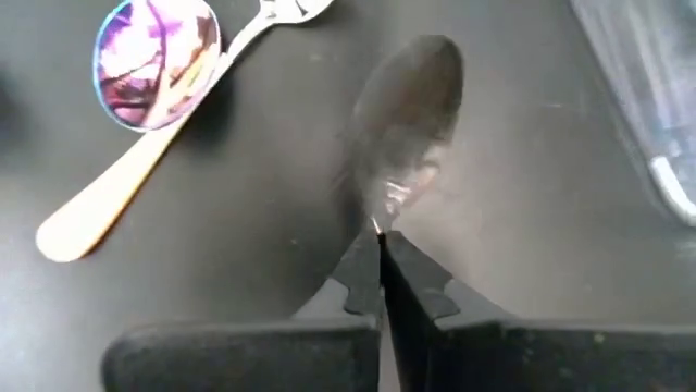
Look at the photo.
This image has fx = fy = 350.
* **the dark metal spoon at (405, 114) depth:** 14.3 cm
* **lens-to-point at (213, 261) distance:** 13.8 cm
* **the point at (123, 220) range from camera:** 13.6 cm
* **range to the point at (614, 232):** 15.2 cm
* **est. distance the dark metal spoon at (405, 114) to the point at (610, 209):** 10.1 cm
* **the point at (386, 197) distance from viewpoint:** 14.2 cm
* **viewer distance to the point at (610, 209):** 15.2 cm
